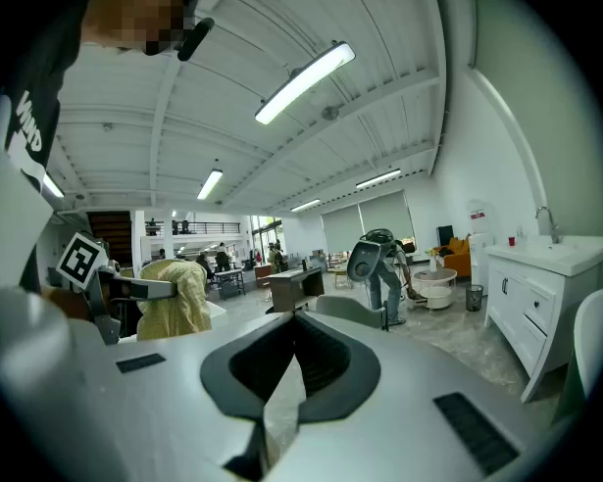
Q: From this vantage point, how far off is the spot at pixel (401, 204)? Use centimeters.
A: Around 412.9 centimeters.
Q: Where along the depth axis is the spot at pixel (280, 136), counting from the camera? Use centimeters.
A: The spot at pixel (280, 136) sits about 205.2 centimeters away.
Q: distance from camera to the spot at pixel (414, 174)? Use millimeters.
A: Maybe 3708 millimeters.
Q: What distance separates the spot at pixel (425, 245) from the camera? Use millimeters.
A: Close to 3835 millimeters.
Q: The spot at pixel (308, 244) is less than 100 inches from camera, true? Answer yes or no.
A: No
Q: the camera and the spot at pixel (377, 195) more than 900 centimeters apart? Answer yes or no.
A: No
